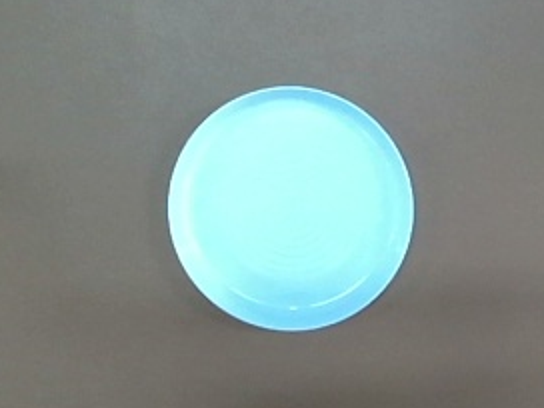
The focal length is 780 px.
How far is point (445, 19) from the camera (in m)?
0.57
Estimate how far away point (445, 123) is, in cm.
59.1
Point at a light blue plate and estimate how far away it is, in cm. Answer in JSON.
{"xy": [291, 193], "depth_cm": 59.6}
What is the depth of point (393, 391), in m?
0.64
